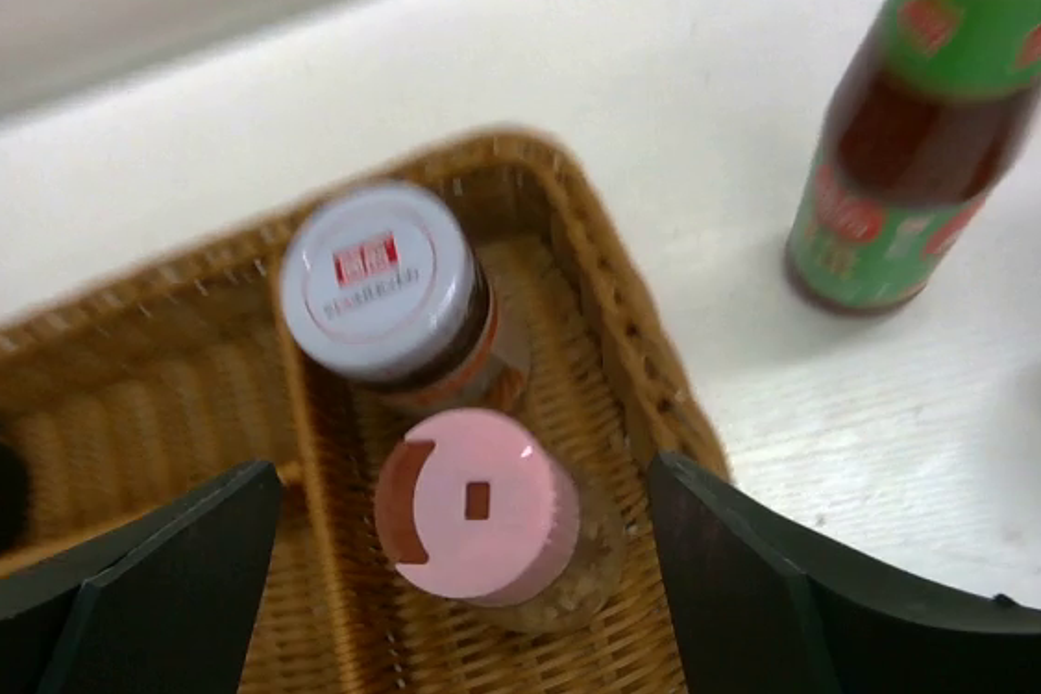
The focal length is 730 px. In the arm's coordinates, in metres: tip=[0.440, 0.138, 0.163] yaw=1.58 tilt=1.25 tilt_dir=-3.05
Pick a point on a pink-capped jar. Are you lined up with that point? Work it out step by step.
Pink-capped jar: at (485, 520)
Going straight down, the gripper lands at: (492, 499)
Error right in the image ~ -0.002 m
Error up in the image ~ -0.005 m
Image right, in the arm's axes = (cos(yaw), sin(yaw)) = (cos(1.58), sin(1.58)) = (-0.009, 1.000)
Image up, in the arm's axes = (-sin(yaw), cos(yaw)) = (-1.000, -0.009)
Move = error right * image right + error up * image up = -0.002 * (-0.009, 1.000) + (-0.005) * (-1.000, -0.009) = (0.005, -0.002) m
Goal = tip + move = (0.440, 0.138) + (0.005, -0.002) = (0.445, 0.136) m
Distance to move = sqrt(0.005**2 + (-0.002)**2) = 0.005 m
Lined up (within 0.02 m)? 0.005 < 0.02, so yes
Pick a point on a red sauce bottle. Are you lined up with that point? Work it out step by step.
Red sauce bottle: at (936, 99)
Going straight down, the gripper lands at: (492, 499)
Error right in the image ~ 0.114 m
Error up in the image ~ 0.089 m
Image right, in the arm's axes = (cos(yaw), sin(yaw)) = (cos(1.58), sin(1.58)) = (-0.009, 1.000)
Image up, in the arm's axes = (-sin(yaw), cos(yaw)) = (-1.000, -0.009)
Move = error right * image right + error up * image up = 0.114 * (-0.009, 1.000) + 0.089 * (-1.000, -0.009) = (-0.090, 0.113) m
Goal = tip + move = (0.440, 0.138) + (-0.090, 0.113) = (0.350, 0.251) m
Distance to move = sqrt((-0.090)**2 + 0.113**2) = 0.144 m
Lined up (within 0.02 m)? 0.144 >= 0.02, so no
